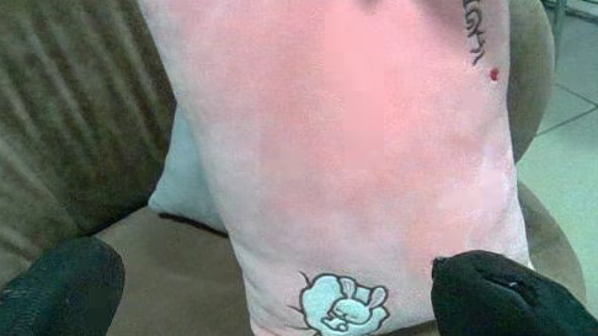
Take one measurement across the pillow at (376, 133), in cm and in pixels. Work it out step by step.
Physical size ≈ 23.8 cm
Endpoints: (196, 146), (507, 124)
Size in pixels = √((507 - 196)² + (146 - 124)²) = 312 px
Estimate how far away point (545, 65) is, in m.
0.553
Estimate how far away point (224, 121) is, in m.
0.380
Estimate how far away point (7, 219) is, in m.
0.574
